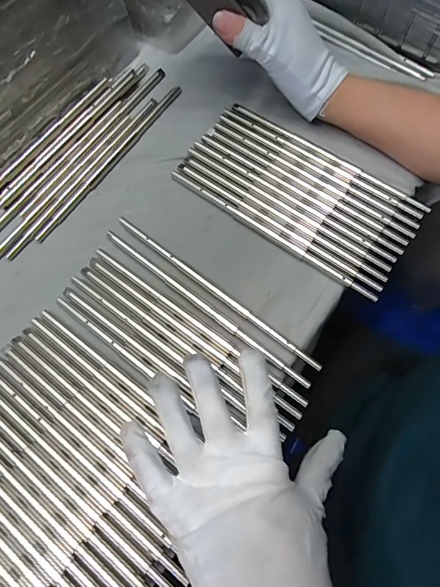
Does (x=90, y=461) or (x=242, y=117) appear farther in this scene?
(x=242, y=117)

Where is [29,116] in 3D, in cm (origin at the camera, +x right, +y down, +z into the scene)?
(-18.0, -16.7, 35.4)

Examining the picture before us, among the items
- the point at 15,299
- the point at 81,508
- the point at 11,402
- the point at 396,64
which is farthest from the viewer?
the point at 396,64

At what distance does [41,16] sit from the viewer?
313mm

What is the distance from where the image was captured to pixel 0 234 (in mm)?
338

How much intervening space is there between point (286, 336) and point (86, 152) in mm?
262

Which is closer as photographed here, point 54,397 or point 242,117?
point 54,397

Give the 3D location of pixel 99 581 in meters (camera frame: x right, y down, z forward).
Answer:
(-0.078, 0.186, 0.242)

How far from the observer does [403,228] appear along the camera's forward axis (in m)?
0.326

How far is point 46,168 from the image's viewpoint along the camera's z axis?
35.9cm

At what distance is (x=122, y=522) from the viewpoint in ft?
0.834

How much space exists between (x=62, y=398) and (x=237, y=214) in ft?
0.686

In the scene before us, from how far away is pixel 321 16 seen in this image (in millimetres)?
410

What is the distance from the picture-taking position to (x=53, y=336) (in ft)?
0.995

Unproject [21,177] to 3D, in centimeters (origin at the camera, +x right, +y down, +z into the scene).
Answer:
(-18.8, -11.0, 35.5)

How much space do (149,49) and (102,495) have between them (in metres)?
0.445

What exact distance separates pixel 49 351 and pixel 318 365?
0.695 feet

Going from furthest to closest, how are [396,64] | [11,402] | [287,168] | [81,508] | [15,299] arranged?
[396,64], [287,168], [15,299], [11,402], [81,508]

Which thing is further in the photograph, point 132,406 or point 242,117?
point 242,117

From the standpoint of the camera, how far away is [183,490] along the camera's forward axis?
0.717 ft

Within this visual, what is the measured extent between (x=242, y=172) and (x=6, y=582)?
14.09 inches

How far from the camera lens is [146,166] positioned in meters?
0.364

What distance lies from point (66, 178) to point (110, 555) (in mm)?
311
